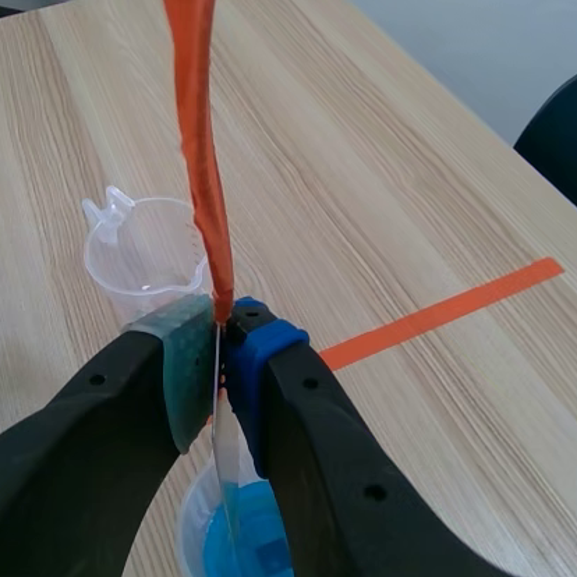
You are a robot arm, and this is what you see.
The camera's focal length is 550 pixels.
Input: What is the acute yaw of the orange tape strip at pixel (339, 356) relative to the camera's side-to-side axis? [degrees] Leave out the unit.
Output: 25
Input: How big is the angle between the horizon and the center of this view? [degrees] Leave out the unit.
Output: 55
